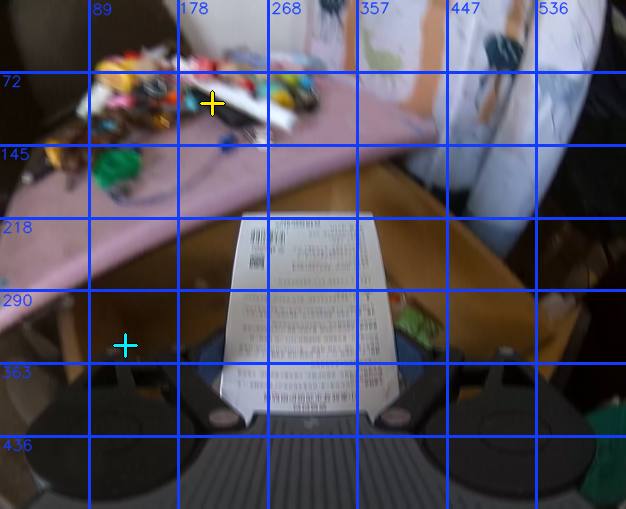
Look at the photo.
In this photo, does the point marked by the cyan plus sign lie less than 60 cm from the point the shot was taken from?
yep
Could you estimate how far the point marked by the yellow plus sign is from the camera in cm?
24.8
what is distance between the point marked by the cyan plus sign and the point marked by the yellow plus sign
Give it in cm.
28.2
